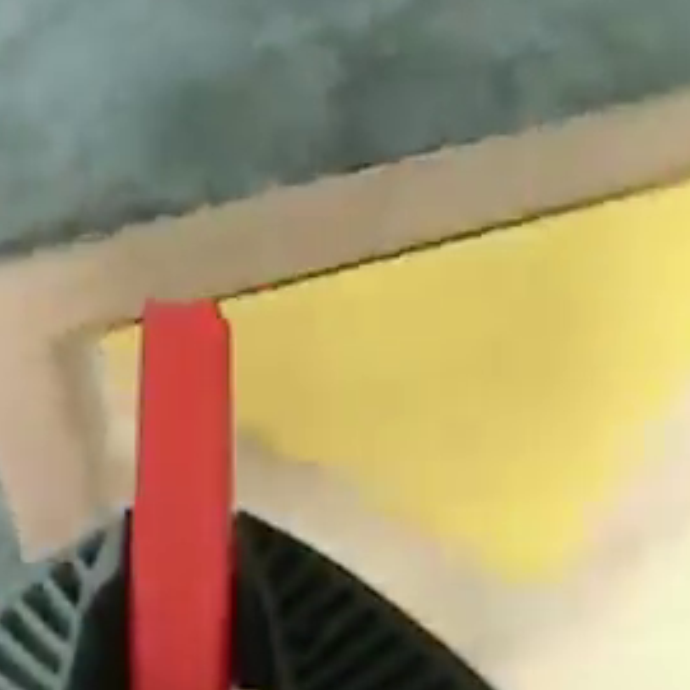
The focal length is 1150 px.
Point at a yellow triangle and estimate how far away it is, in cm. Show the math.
Pixel: (485, 380)
Edges: (518, 226), (592, 509)
Apparent size = sqrt((592 - 518)^2 + (509 - 226)^2) = 293 px
True size: about 3.8 cm
Depth = focal length * true size / apparent size = 1150 * 3.8 / 293 = 14.9 cm
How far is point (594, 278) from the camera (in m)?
0.138
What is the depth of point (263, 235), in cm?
13.4
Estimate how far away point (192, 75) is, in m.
0.135
